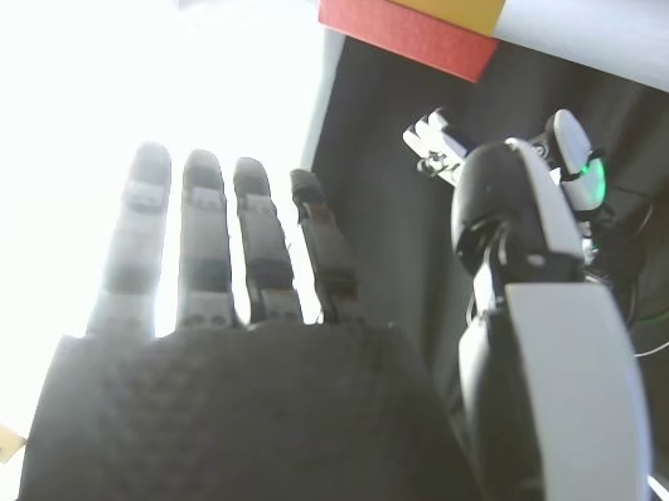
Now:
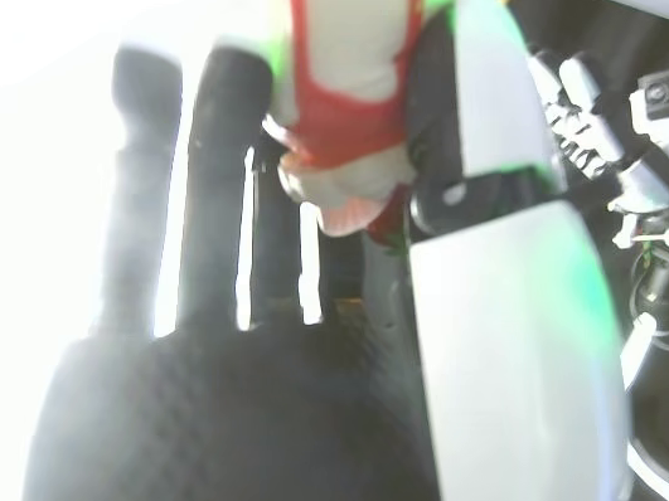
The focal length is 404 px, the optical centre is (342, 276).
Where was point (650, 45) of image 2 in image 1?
[638, 108]
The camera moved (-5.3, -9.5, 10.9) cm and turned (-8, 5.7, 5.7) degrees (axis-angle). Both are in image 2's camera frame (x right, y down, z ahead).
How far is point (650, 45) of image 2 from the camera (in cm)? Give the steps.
Same point in image 1: (638, 108)
Lens distortion: too large to triangulate
Estimated depth ≈ 62.4 cm
